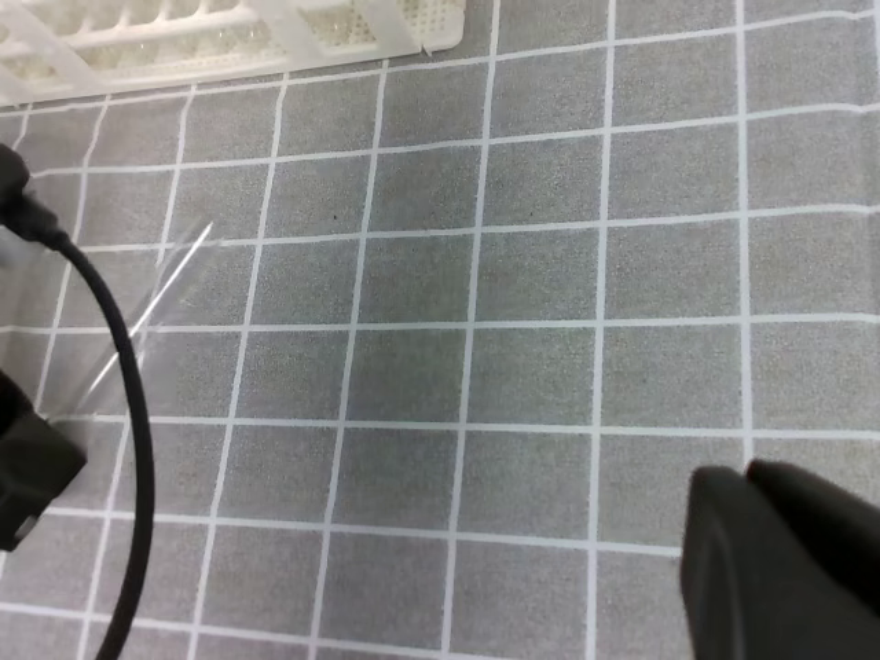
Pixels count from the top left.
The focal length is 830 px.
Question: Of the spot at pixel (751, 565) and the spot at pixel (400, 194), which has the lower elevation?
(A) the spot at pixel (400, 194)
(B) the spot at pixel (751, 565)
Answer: (A) the spot at pixel (400, 194)

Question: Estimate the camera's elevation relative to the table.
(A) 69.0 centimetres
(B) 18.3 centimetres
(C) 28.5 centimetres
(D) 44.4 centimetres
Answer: (C) 28.5 centimetres

